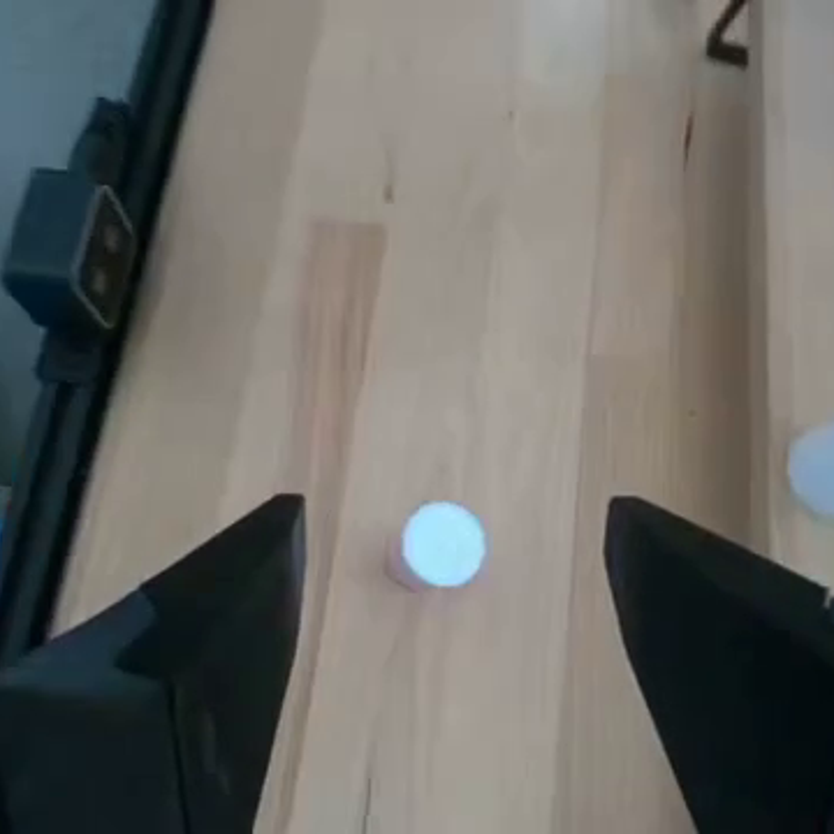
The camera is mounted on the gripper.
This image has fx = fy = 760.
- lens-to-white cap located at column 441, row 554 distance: 235 millimeters.
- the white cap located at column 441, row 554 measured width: 26 millimeters.
